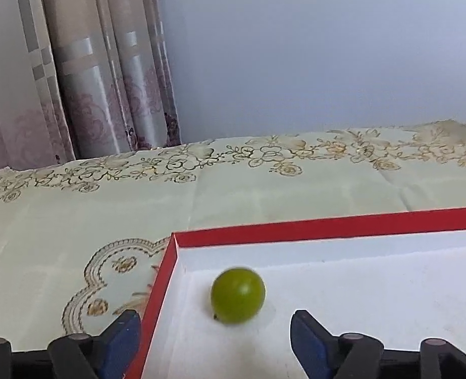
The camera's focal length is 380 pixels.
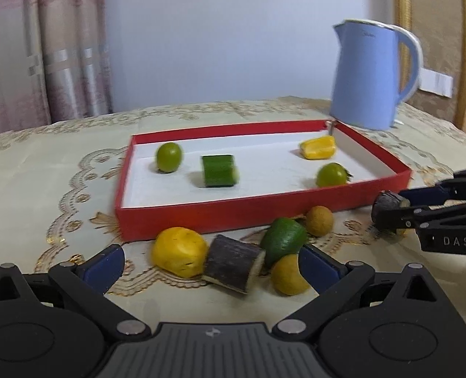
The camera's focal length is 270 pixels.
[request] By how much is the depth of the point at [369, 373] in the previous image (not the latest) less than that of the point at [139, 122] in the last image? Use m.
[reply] 0.417 m
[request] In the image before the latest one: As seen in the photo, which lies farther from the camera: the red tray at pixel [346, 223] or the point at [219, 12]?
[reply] the point at [219, 12]
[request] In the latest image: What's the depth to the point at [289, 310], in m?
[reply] 0.169 m
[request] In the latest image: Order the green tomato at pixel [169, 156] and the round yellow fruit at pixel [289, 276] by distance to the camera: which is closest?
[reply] the round yellow fruit
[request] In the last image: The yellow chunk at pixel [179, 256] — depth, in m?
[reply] 0.184 m
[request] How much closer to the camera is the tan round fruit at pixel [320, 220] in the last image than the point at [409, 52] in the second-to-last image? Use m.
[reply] 0.673 m
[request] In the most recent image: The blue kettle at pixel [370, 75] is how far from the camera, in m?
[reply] 0.475 m
